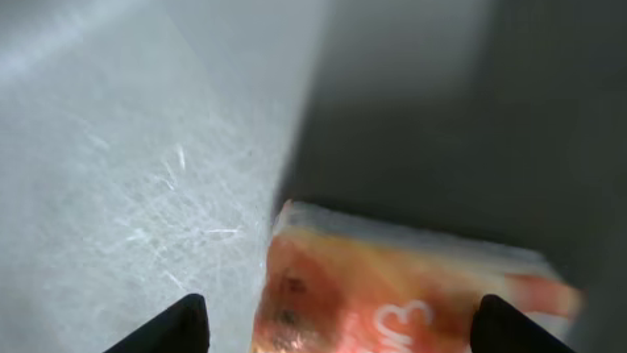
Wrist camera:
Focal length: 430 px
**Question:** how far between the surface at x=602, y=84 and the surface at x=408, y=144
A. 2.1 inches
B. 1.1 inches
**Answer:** A

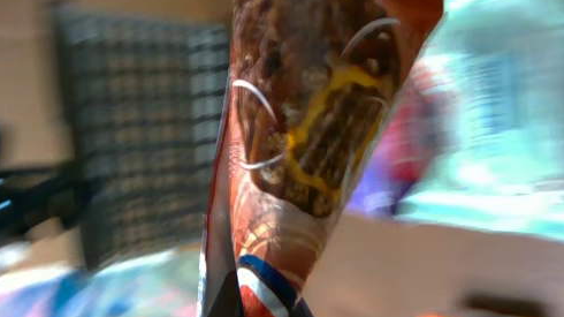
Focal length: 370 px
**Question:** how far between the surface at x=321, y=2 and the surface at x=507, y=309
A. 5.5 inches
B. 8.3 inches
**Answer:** B

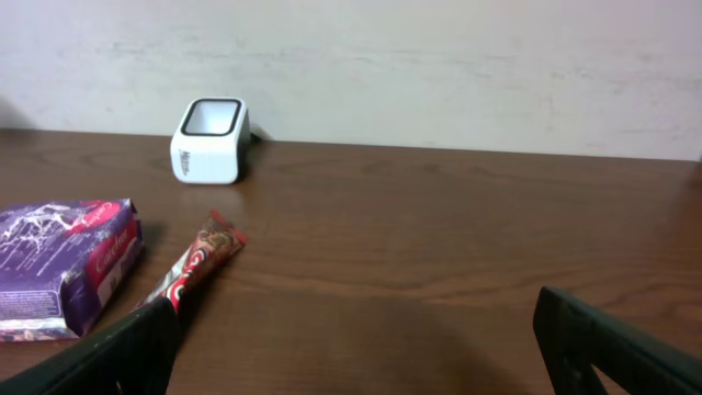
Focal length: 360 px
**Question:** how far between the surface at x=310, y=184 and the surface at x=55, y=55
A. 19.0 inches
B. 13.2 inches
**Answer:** A

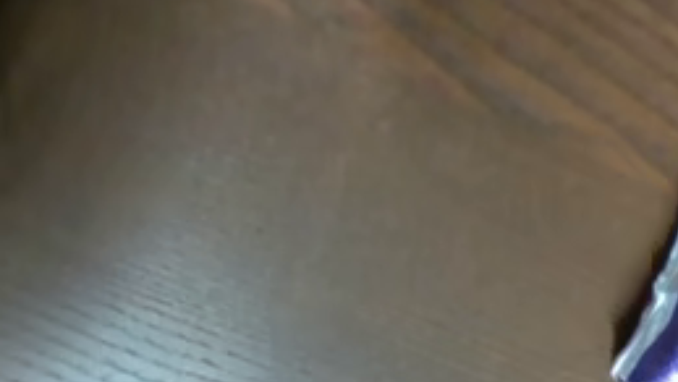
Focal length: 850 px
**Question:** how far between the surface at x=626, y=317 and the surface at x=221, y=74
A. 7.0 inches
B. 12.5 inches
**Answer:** A

